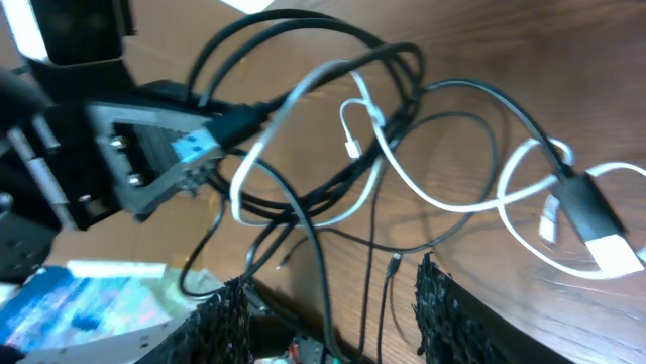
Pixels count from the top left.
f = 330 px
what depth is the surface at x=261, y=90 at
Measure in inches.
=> 33.9 inches.
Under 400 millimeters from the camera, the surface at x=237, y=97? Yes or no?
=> No.
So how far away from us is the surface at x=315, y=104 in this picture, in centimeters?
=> 63.2 centimeters.
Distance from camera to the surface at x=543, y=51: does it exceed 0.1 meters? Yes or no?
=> Yes.
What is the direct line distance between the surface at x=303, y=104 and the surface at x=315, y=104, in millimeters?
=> 49 millimeters.
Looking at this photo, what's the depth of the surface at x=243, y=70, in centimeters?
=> 101.6 centimeters.
